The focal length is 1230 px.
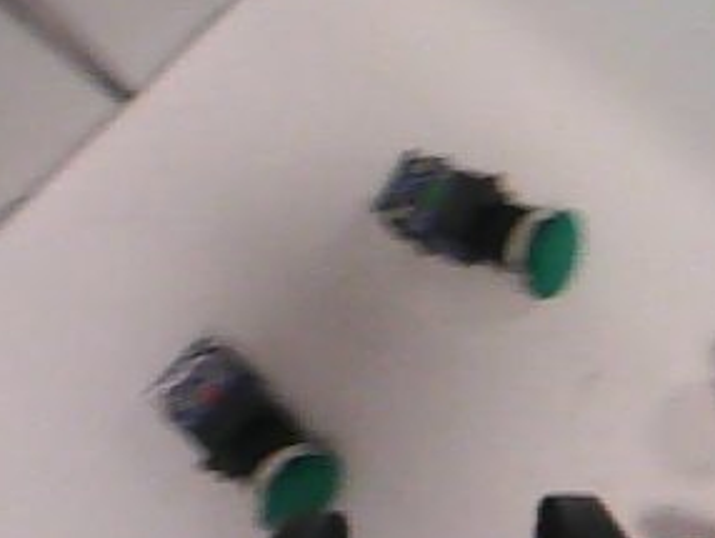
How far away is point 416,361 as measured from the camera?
20.23 inches

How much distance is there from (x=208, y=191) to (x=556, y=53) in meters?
0.170

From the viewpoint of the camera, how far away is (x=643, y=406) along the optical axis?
1.565 ft

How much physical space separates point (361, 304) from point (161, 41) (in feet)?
0.525

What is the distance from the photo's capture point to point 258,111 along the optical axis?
22.60 inches

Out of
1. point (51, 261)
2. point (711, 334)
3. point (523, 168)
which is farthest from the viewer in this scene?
point (51, 261)

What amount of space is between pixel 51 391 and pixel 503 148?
0.741ft

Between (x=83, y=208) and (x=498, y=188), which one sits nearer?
(x=498, y=188)

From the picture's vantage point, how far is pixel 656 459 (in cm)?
46.9

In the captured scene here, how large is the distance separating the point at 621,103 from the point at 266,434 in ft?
0.666

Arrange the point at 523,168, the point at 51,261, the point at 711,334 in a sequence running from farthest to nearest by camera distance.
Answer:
the point at 51,261 > the point at 523,168 > the point at 711,334

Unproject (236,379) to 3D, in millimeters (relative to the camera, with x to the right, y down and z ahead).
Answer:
(-48, 44, 507)

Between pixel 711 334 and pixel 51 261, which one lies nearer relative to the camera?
pixel 711 334

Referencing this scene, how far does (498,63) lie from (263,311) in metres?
0.151

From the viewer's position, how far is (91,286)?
573mm

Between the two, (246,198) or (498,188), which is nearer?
(498,188)

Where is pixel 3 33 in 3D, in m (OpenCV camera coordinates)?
(-0.140, -0.094, 0.502)

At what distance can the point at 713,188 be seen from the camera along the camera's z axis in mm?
496

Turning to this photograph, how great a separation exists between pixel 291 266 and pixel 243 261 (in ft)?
0.075

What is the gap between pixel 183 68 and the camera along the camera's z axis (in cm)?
59.3

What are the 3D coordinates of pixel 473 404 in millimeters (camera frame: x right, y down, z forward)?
(47, 55, 501)

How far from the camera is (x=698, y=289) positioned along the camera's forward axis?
484 mm

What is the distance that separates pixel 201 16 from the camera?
58.6 cm
